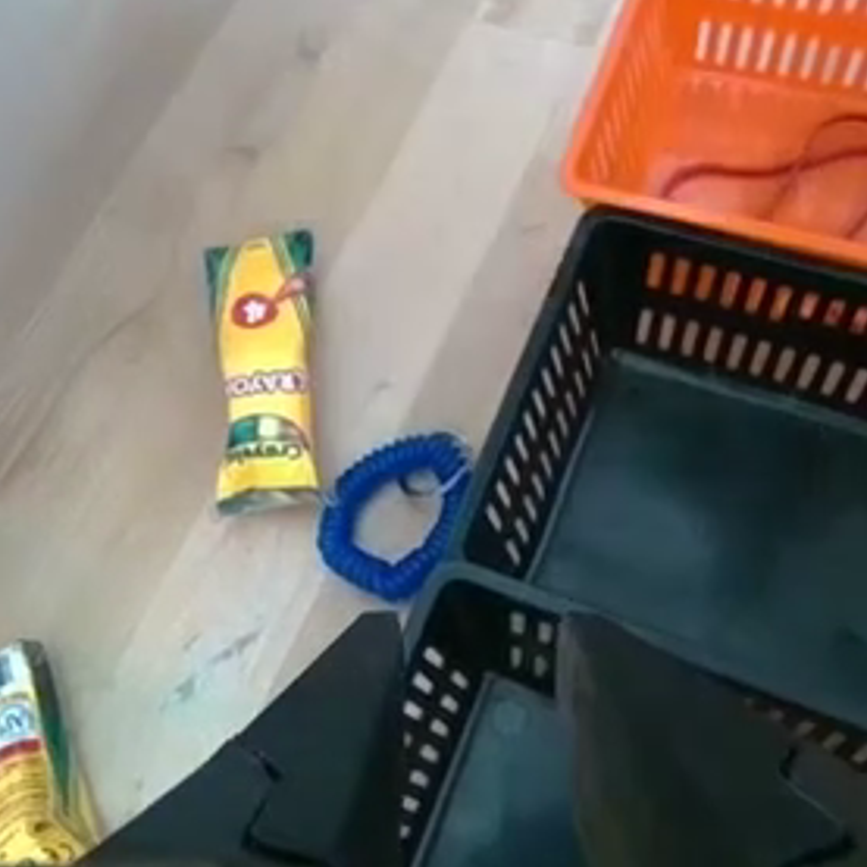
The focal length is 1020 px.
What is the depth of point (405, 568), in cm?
29.5
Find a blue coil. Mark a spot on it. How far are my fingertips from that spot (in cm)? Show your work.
Where the fingertips would meet: at (474, 647), depth ≈ 11.0 cm
Blue coil: at (430, 455), depth ≈ 30.9 cm
Ahead = object depth − fingertip depth = 30.9 − 11.0 = 19.9 cm
Right of the fingertips ≈ 0.5 cm
Down from the fingertips ≈ -2.4 cm
Total distance = √(ahead² + right² + down²) = √(19.9² + 0.5² + (-2.4)²) = 20.1 cm
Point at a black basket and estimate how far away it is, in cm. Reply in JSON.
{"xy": [849, 474], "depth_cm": 29.0}
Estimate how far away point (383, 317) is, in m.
0.337
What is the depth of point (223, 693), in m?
0.297
